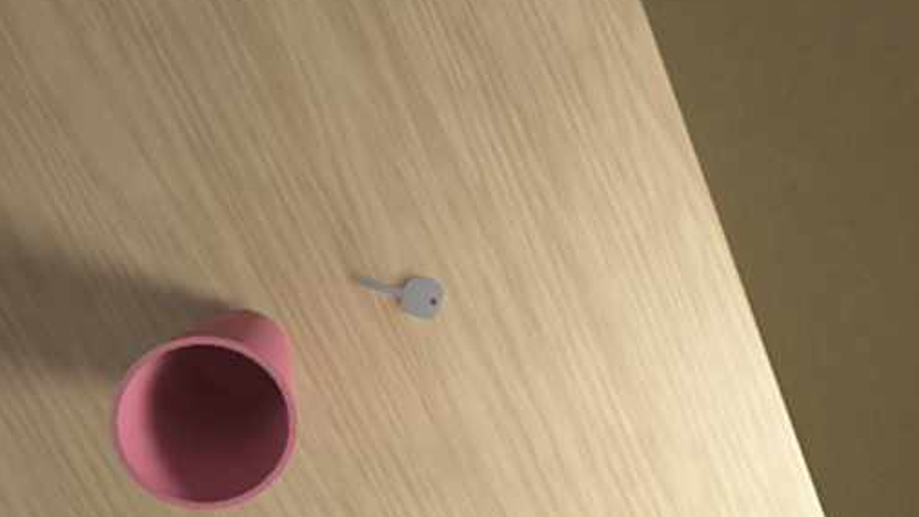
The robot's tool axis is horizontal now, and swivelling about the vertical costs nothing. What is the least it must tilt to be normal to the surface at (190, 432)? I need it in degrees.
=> 6
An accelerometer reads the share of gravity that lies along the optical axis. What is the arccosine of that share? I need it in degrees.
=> 12
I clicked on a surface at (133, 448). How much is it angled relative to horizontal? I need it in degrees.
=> 84
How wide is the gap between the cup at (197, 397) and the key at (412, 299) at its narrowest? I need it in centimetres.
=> 5
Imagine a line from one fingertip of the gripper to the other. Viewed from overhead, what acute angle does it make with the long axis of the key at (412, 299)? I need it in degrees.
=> 17
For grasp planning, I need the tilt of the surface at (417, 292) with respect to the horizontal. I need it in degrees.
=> 1
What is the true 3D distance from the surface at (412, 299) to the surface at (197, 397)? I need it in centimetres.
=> 13
